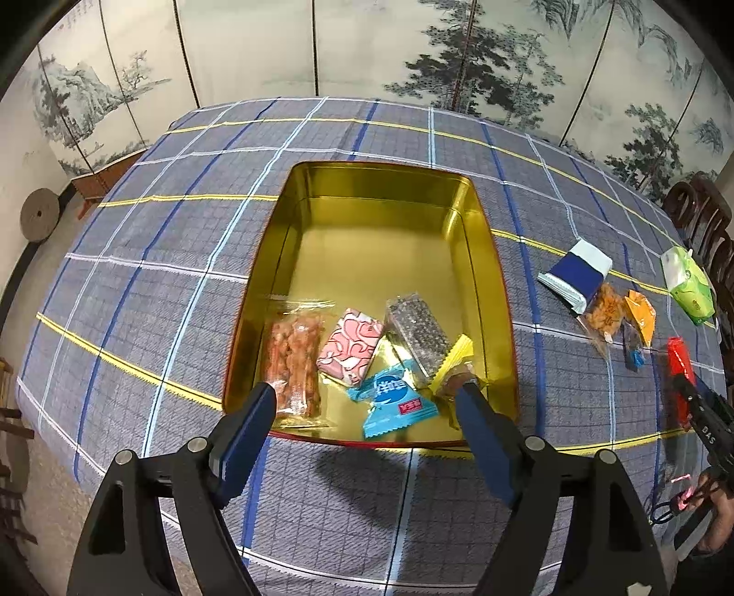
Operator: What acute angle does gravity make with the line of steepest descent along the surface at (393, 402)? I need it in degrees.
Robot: 84 degrees.
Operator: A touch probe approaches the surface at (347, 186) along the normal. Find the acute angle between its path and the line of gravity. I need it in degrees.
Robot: 90 degrees.
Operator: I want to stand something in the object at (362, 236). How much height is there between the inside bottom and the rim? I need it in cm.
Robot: 4.5 cm.
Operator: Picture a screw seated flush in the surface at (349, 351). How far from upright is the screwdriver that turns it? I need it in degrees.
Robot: 5 degrees.
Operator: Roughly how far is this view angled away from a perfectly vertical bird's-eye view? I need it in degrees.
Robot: 30 degrees.
